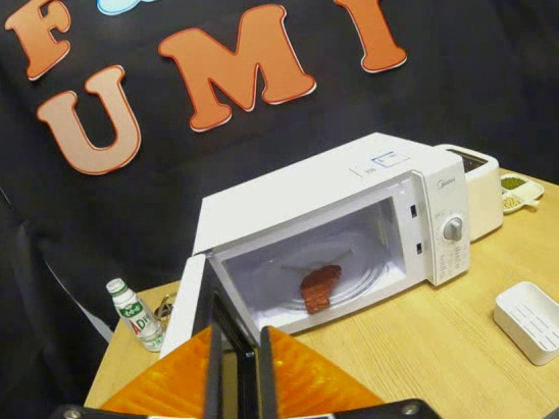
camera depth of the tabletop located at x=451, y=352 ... 39.1 cm
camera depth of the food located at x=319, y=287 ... 55.4 cm
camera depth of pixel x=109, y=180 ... 82.5 cm
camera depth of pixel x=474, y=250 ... 59.0 cm
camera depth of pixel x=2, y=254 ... 66.9 cm
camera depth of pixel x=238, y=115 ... 80.6 cm
